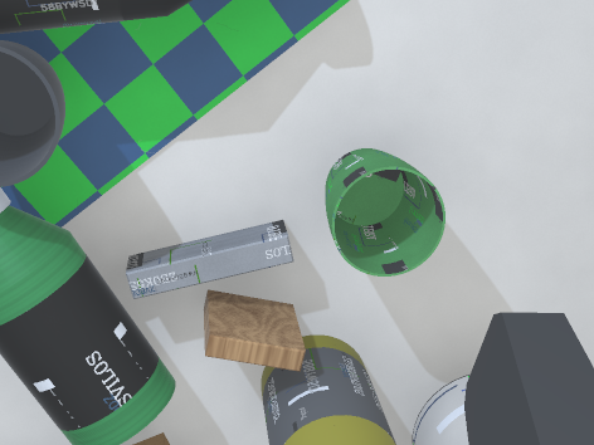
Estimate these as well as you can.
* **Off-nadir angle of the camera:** 18 deg
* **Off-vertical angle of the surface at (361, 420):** 0 deg
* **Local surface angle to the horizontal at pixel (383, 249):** 85 deg
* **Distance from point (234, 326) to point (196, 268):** 1.2 inches
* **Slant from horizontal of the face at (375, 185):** 0 deg
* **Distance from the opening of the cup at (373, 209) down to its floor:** 2.1 inches
